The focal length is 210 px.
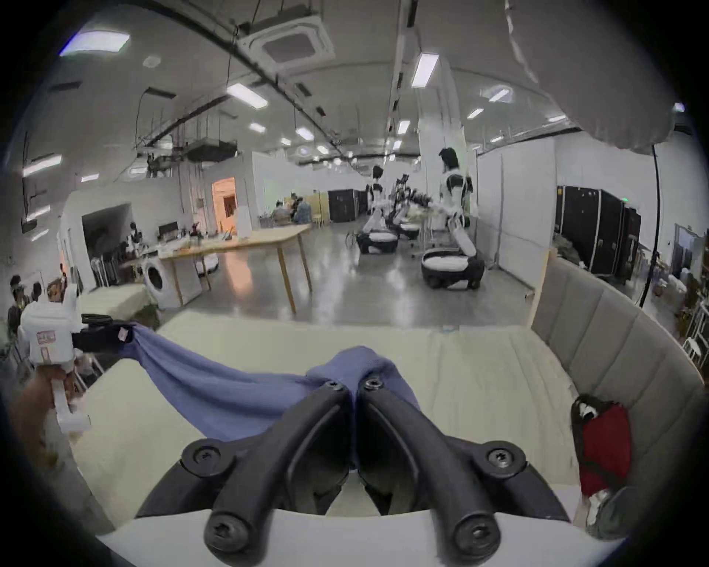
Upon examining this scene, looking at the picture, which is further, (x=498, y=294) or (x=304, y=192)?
(x=304, y=192)

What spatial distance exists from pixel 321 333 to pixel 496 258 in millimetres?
2924

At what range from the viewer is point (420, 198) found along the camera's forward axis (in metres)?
1.837

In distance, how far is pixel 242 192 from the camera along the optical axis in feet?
19.610

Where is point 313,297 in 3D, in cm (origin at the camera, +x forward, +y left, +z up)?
(231.8, 46.1, -15.5)

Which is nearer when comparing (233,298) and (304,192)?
(233,298)

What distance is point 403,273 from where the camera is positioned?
2.752 m

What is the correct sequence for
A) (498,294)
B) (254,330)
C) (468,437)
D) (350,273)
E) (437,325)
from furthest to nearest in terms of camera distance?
(350,273) > (498,294) > (437,325) > (254,330) > (468,437)

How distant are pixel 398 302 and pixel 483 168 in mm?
2692

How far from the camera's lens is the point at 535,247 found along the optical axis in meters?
1.772

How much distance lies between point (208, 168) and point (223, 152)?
1331 millimetres

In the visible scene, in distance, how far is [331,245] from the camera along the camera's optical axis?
464.0cm

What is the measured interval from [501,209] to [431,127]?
346.5 centimetres

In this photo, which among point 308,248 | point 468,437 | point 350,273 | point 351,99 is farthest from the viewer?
point 351,99

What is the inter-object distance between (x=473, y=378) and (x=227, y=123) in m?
9.834

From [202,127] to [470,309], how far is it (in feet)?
29.992

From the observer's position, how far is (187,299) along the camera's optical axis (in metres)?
2.194

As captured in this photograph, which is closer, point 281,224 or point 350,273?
point 350,273

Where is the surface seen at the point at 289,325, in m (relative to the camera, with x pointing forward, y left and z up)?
(0.937, 0.304, -0.196)

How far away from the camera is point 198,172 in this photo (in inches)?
217.70

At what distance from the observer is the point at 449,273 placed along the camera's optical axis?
2035 millimetres

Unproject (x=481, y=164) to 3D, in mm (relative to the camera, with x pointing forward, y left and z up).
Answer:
(2686, -2097, 1979)

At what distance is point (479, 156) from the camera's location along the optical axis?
2.668 meters
